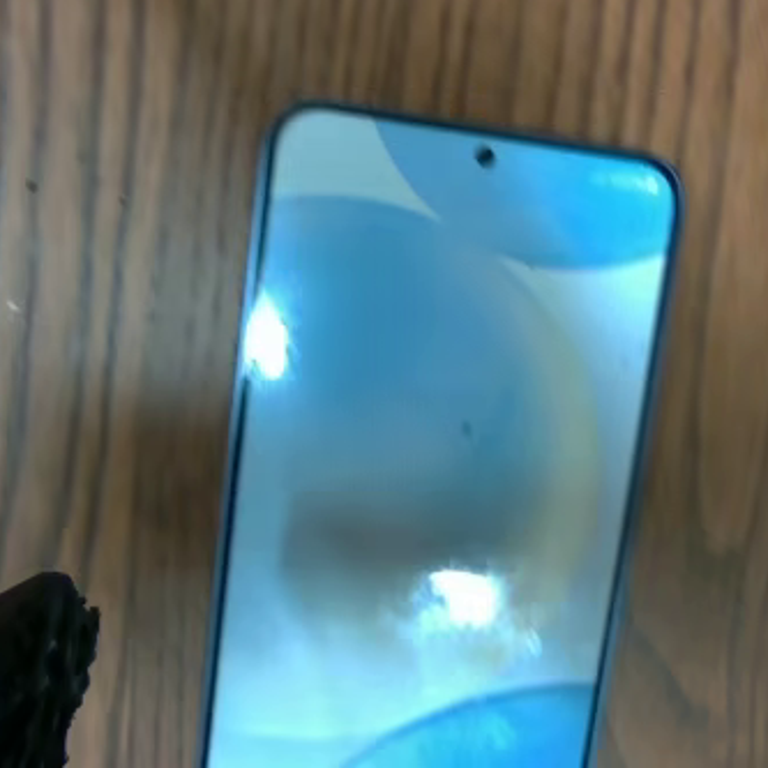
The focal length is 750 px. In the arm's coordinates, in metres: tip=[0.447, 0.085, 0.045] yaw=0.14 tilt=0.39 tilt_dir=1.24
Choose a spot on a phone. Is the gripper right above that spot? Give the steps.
Phone: pixel (439, 446)
Going straight down, the gripper lands at: (401, 507)
Gap right in the picture ≈ 0.008 m
Gap up in the picture ≈ 0.011 m
Picture right, in the arm's axes = (cos(yaw), sin(yaw)) = (cos(0.14), sin(0.14)) = (0.990, 0.140)
Picture up, in the arm's axes = (-sin(yaw), cos(yaw)) = (-0.140, 0.990)
Move = gap right · picture right + gap up · picture up = 0.008 · (0.990, 0.140) + 0.011 · (-0.140, 0.990) = (0.006, 0.012) m
Target = tip + move = (0.447, 0.085) + (0.006, 0.012) = (0.453, 0.097) m
Length of the move = √(0.006² + 0.012²) = 0.013 m
Lined up (within 0.02 m)? 0.013 < 0.02, so yes
